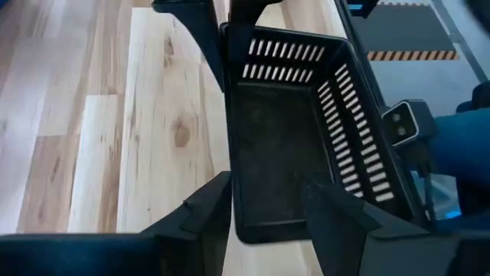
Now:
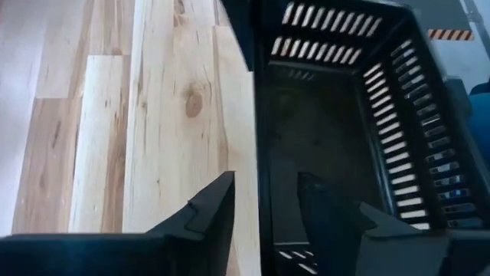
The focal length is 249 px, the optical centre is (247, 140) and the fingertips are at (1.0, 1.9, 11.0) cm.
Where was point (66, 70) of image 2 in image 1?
[67, 109]
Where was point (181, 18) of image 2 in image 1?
[170, 59]
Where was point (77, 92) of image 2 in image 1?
[76, 129]
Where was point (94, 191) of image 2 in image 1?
[88, 221]
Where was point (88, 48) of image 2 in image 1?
[87, 89]
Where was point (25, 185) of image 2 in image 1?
[24, 218]
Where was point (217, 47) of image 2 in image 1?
[203, 84]
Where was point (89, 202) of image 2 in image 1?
[83, 231]
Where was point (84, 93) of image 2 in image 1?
[82, 130]
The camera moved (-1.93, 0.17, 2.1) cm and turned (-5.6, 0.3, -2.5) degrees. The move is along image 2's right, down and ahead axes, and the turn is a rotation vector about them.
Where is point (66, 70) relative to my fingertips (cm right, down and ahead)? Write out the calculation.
Same point in image 1: (67, 109)
Lens distortion: small
Corrected for the turn = (67, 109) rotated by (5.6, -0.3, 2.5) degrees = (64, 76)
Shift in y = 76 − 70 = 6 px, too small to triangulate
Estimated depth ≈ 25.7 cm
Right of the camera ≈ -18.9 cm
Down from the camera ≈ -7.4 cm
From the fingertips = (right, down, depth) − fingertips = (-18.9, -7.4, 25.7) − (1.0, 1.9, 11.0) = (-19.9, -9.3, 14.7) cm
Between the fingers? no
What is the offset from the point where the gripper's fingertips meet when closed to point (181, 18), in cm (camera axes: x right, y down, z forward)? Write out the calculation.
Same point in image 1: (170, 59)
Lens distortion: small
Corrected for the turn = (170, 59) rotated by (5.6, -0.3, 2.5) degrees = (170, 27)
Shift in x = 170 − 181 = -11 px
Pixels from centre = 170 − 247 = -77 px
Depth = (focal length × move right − pixels from centre × move ahead) ÷ shift = (249 × (-1.93) − (-77) × 2.1) ÷ (-11) = (-480.57 − (-161.7)) ÷ (-11) = -318.87 ÷ (-11) = 29.0 cm
Right of the camera = (x − centre x) × depth ÷ focal length = (181 − 247) × 29.0 ÷ 249 = -7.7 cm
Down from the camera = (y − centre y) × depth ÷ focal length = (18 − 140) × 29.0 ÷ 249 = -14.2 cm
From the fingertips = (right, down, depth) − fingertips = (-7.7, -14.2, 29.0) − (1.0, 1.9, 11.0) = (-8.7, -16.1, 18.0) cm
Between the fingers? no
